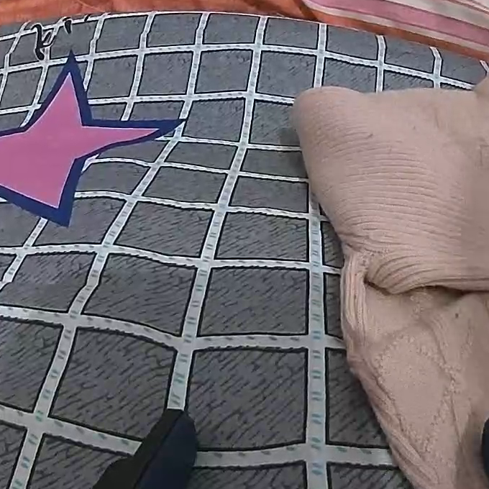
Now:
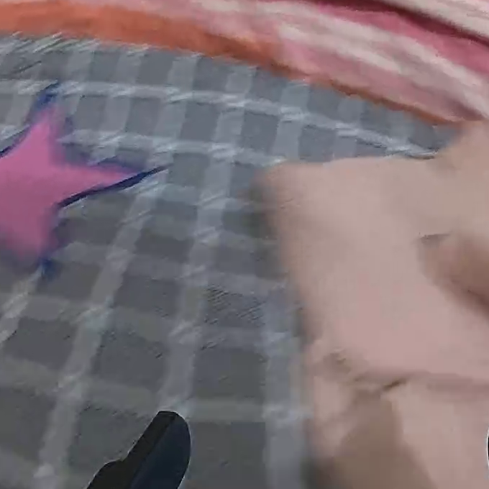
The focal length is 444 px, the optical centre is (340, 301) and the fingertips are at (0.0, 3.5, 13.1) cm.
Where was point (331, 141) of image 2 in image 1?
[364, 77]
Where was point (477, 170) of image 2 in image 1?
out of view
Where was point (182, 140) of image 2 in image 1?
[206, 91]
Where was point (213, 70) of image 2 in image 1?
[235, 23]
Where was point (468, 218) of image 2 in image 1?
out of view
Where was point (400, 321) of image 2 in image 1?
[444, 242]
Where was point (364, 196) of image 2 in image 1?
[399, 122]
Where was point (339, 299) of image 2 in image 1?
[374, 220]
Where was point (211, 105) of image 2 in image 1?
[234, 55]
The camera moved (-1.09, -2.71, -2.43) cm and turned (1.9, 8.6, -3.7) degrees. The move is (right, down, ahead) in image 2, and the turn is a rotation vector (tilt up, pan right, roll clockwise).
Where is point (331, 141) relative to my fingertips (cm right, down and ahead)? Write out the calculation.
In image 1: (364, 77)
Lens distortion: too large to triangulate
Depth ≈ 29.8 cm
Right of the camera ≈ -0.6 cm
Down from the camera ≈ -11.3 cm
From the fingertips = (right, down, depth) - fingertips = (-0.6, -11.3, 29.8) - (0.0, 3.5, 13.1) = (-0.6, -14.8, 16.7) cm
Between the fingers? no
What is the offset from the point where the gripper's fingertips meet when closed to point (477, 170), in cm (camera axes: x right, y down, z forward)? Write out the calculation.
In image 1: out of view, so can't triangulate
Depth ≈ 31.7 cm
Right of the camera ≈ 10.5 cm
Down from the camera ≈ -10.0 cm
From the fingertips = (right, down, depth) - fingertips = (10.5, -10.0, 31.7) - (0.0, 3.5, 13.1) = (10.5, -13.5, 18.6) cm
Between the fingers? no
